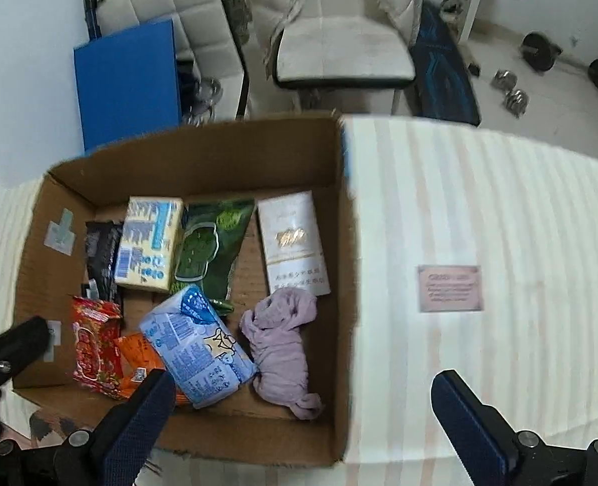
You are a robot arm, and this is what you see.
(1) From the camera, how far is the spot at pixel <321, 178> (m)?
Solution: 0.292 m or so.
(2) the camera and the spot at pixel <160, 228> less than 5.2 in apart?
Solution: No.
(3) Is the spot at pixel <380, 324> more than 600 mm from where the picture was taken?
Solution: No.
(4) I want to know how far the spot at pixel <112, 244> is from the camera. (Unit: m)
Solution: 0.285 m from the camera.
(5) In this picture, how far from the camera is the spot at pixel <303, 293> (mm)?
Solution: I'd say 236 mm.
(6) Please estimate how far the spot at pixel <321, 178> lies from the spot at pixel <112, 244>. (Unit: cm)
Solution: I get 22.6 cm.
